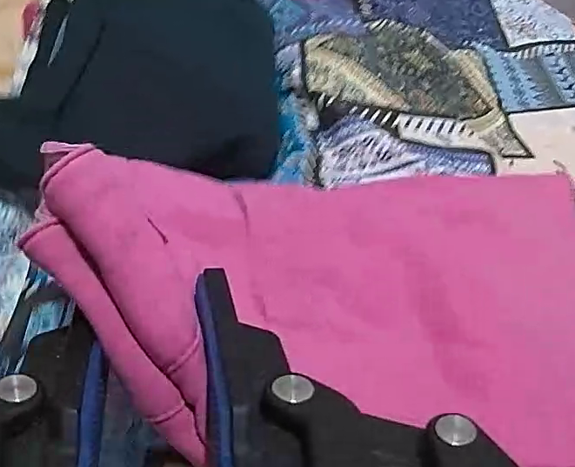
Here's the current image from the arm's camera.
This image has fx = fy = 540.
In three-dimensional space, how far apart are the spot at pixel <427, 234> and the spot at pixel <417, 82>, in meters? Roughly 0.265m in a straight line.
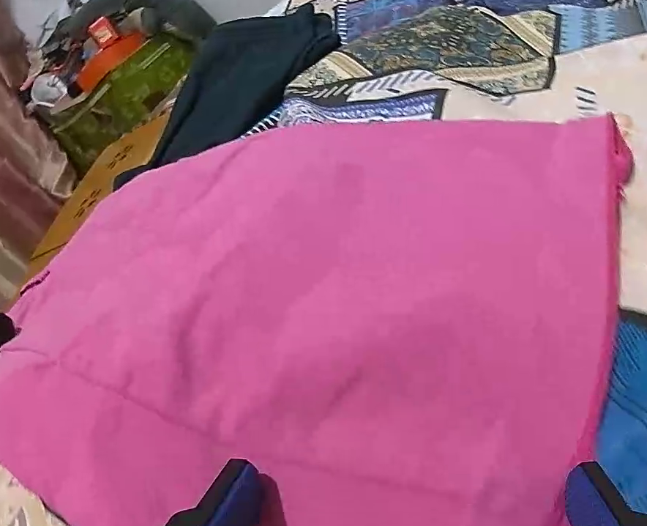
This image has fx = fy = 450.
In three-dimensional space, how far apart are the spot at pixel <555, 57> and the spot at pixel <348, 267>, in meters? Roughly 0.309m in a straight line.
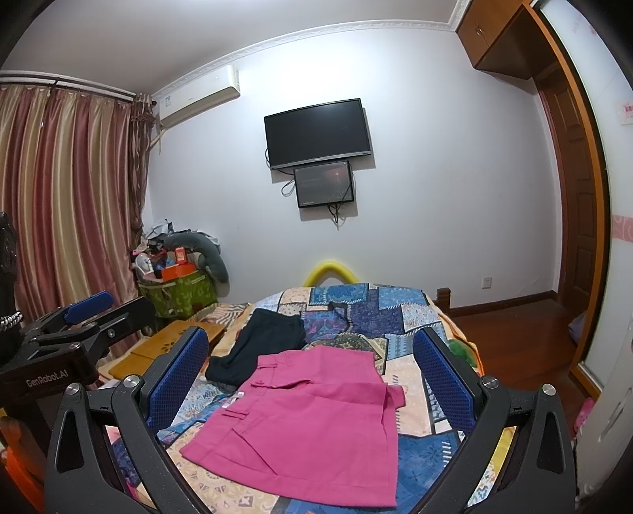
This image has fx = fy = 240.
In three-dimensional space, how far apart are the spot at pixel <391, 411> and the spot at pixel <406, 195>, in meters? Roughly 1.501m in a straight line.
